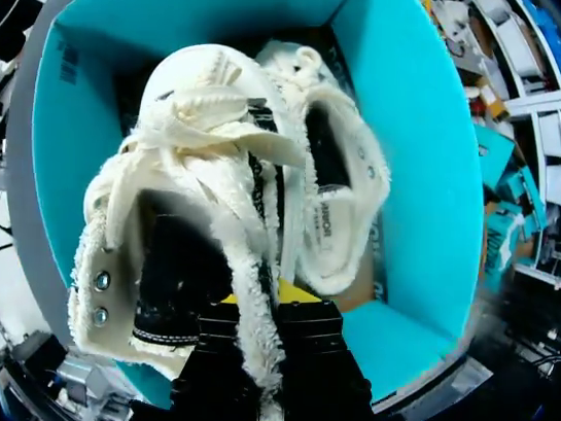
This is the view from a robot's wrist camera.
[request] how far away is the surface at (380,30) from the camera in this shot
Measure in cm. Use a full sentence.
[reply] Along the camera's viewing axis, the surface at (380,30) is 13.3cm out.
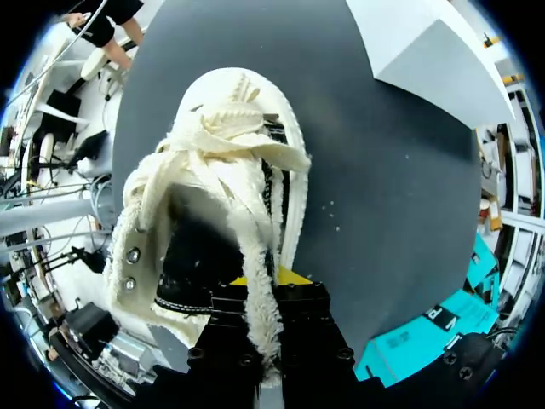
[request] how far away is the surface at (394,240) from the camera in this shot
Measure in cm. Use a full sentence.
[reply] Along the camera's viewing axis, the surface at (394,240) is 18.6cm out.
